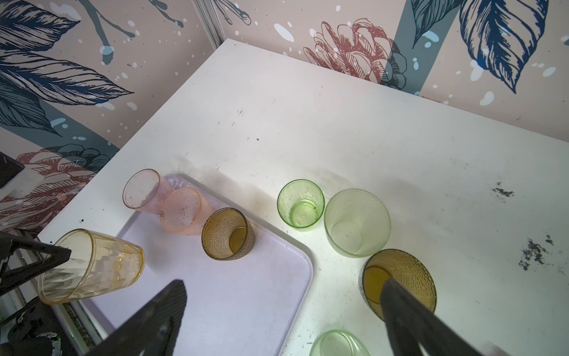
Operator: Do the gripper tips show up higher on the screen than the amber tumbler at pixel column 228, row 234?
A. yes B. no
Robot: B
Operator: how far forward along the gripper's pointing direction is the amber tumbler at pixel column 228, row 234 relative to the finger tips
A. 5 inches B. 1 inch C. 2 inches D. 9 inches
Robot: D
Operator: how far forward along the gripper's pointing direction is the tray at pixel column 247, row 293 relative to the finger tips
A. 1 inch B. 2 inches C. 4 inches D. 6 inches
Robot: D
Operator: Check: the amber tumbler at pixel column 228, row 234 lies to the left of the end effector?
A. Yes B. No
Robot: A
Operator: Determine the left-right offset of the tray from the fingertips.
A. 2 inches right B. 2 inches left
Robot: B
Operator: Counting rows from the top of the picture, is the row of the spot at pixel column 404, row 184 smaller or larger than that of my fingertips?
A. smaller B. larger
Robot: A
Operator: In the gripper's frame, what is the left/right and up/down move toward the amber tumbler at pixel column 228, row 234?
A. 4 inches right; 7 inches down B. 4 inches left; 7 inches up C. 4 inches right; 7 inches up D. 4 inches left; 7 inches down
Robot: D
